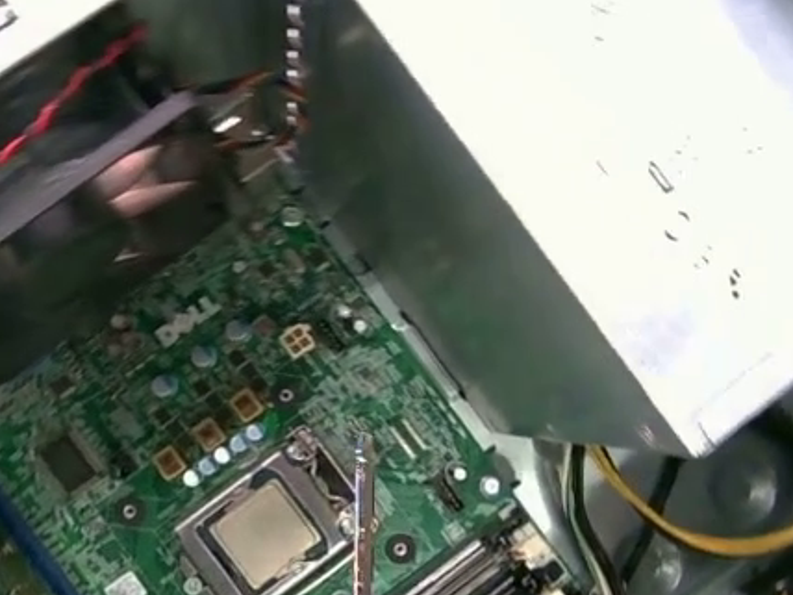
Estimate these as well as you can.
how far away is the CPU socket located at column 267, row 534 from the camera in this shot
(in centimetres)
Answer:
28.1 centimetres
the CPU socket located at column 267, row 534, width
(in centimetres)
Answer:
6.6 centimetres
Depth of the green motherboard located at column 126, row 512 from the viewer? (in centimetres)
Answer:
28.3 centimetres
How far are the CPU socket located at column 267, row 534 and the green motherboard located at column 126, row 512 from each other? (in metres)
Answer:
0.055 metres
